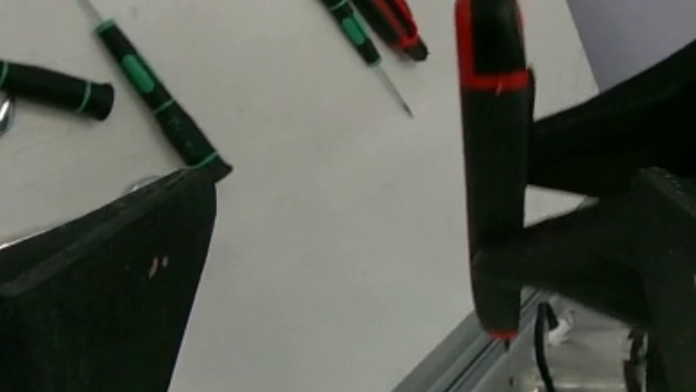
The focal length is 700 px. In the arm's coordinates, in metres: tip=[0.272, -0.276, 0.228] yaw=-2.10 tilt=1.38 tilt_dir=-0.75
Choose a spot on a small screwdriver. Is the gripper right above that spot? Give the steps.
Small screwdriver: pixel (340, 4)
Spot straight below the gripper: (24, 285)
Error right in the picture ≈ 0.146 m
Error up in the picture ≈ 0.196 m
Picture right, in the arm's axes = (cos(yaw), sin(yaw)) = (cos(-2.10), sin(-2.10)) = (-0.505, -0.863)
Picture up, in the arm's axes = (-sin(yaw), cos(yaw)) = (0.863, -0.505)
Move = error right × picture right + error up × picture up = 0.146 × (-0.505, -0.863) + 0.196 × (0.863, -0.505) = (0.095, -0.225) m
Target = tip + move = (0.272, -0.276) + (0.095, -0.225) = (0.367, -0.501) m
Distance to move = √(0.095² + (-0.225)²) = 0.244 m
Lined up (within 0.02 m)? 0.244 ≥ 0.02, so no
